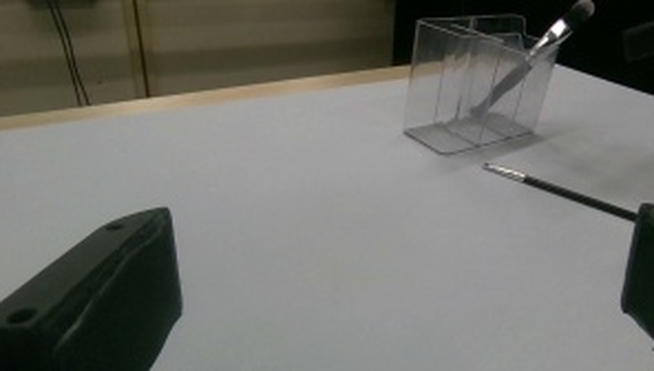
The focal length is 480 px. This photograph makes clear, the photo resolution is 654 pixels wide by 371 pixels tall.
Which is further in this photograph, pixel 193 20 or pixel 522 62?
pixel 193 20

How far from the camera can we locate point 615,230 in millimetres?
310

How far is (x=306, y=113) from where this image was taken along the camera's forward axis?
0.46 m

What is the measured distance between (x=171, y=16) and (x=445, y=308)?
4.791 ft

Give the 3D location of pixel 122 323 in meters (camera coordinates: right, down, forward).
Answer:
(-0.031, 0.021, 0.073)

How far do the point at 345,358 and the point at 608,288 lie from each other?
0.524ft

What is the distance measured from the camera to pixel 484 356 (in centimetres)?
21.4

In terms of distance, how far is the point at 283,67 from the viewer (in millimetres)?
1756

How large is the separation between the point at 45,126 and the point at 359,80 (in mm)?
365

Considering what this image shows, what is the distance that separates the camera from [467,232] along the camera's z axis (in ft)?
0.98

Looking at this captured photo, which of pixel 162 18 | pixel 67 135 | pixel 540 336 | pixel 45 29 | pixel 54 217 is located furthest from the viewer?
pixel 162 18

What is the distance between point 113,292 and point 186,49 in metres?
1.60

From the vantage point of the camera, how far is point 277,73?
1.76 metres

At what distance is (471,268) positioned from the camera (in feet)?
0.88

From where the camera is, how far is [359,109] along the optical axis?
47.6cm

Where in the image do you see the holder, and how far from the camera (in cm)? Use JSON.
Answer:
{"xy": [482, 85], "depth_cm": 37.7}

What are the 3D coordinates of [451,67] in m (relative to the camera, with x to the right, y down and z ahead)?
(0.097, -0.092, 0.368)

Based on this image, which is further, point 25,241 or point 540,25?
point 540,25
